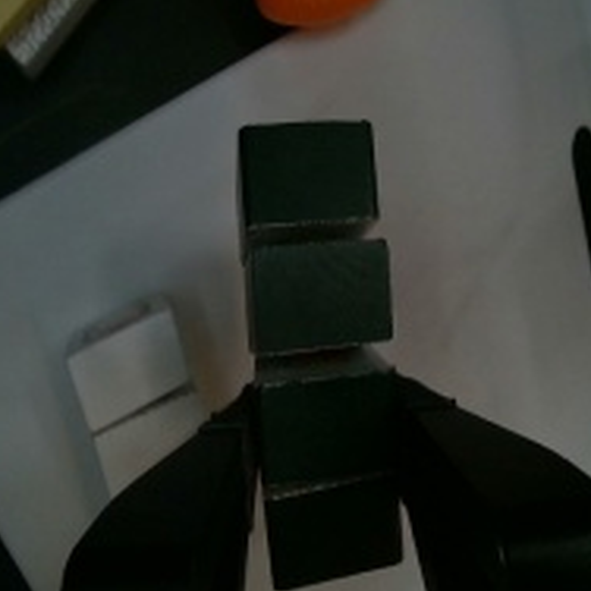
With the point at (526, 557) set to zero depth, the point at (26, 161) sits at 126 millimetres.
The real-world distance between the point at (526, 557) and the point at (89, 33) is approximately 205 millimetres.
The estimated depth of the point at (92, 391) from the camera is 176 millimetres.
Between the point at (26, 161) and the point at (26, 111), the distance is 14 millimetres.
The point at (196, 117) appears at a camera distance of 213 millimetres.
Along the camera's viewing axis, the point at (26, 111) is 195 millimetres out.
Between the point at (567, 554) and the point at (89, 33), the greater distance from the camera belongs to the point at (89, 33).
